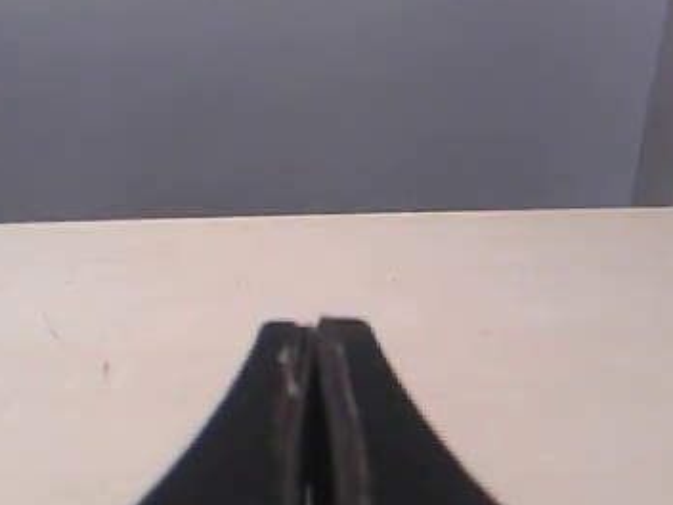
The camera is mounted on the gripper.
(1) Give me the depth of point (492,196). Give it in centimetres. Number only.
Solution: 100.5
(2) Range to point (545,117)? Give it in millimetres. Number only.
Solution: 966
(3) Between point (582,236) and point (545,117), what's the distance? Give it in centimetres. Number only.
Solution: 28.3
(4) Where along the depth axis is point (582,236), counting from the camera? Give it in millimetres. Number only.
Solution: 714
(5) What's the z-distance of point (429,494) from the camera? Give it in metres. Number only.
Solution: 0.081
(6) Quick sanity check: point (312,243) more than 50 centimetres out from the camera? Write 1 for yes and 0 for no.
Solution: 1
